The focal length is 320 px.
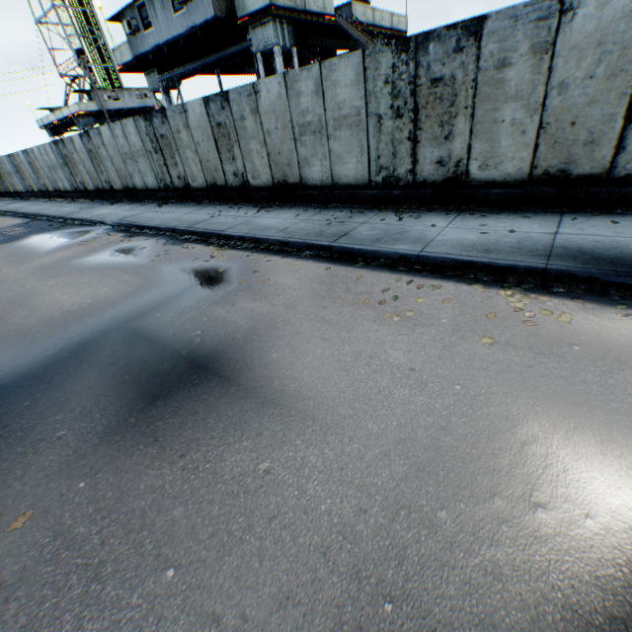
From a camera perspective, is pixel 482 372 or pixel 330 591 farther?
pixel 482 372

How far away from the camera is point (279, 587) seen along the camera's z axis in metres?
2.00

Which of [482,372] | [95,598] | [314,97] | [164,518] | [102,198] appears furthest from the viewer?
[102,198]

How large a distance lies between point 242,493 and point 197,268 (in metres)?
5.67

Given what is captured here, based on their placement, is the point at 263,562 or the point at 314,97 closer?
the point at 263,562

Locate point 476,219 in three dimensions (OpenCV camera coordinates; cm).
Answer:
(339, -204, 668)

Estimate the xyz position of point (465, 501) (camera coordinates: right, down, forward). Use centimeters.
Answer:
(107, 133, 227)

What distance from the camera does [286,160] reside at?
32.3 ft

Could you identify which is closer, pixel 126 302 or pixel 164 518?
pixel 164 518

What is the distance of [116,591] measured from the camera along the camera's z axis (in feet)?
6.90

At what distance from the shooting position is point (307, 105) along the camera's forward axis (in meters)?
8.57

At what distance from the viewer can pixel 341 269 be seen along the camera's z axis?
6.01 meters

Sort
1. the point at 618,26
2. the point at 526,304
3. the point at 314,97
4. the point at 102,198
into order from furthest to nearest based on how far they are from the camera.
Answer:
the point at 102,198 → the point at 314,97 → the point at 618,26 → the point at 526,304

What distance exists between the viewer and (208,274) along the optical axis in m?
6.77

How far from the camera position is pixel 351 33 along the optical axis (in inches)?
608

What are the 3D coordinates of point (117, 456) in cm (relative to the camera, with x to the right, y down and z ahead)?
(-191, 135, 304)

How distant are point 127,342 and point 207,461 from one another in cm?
290

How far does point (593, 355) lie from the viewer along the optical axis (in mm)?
3258

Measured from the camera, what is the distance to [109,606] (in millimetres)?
2035

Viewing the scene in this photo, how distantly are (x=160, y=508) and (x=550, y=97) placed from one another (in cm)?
848

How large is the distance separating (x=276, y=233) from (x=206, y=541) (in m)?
6.73

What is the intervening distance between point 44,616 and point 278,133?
10592 millimetres

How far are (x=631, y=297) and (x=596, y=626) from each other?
12.8ft
